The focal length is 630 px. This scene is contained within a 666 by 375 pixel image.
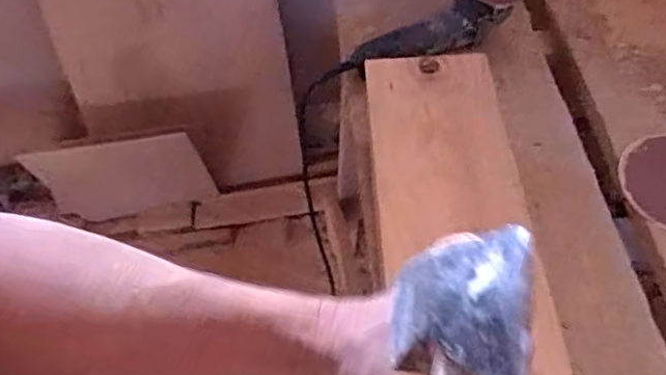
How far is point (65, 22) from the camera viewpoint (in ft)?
4.685

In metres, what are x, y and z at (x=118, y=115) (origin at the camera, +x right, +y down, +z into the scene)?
(-0.491, -0.170, 1.539)

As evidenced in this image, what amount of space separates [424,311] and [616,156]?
0.745 meters

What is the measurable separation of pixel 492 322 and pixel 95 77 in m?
1.448

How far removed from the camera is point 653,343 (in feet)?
2.285

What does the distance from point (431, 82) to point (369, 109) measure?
85mm

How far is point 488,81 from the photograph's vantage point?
0.772 metres

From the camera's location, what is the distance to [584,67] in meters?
0.992

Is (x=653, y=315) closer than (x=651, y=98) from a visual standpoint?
Yes

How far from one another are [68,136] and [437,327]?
1495mm

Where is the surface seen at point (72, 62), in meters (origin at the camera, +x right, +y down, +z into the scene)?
(-0.569, -0.278, 1.469)

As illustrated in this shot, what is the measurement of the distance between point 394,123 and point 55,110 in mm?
1072

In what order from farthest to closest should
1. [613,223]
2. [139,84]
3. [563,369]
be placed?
[139,84] > [613,223] > [563,369]

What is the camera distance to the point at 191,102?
1.566 m

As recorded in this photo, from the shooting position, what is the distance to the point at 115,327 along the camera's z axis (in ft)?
1.156

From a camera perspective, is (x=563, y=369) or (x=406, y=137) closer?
(x=563, y=369)

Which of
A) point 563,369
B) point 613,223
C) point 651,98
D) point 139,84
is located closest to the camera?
point 563,369

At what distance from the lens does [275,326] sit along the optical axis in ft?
1.126

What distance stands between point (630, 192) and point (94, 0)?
1.192m

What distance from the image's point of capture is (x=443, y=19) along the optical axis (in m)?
0.986

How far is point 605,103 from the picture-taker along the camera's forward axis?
0.934 meters

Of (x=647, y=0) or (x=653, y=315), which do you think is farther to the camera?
(x=647, y=0)

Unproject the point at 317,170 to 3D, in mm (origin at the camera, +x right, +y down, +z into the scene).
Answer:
(-33, -44, 1623)
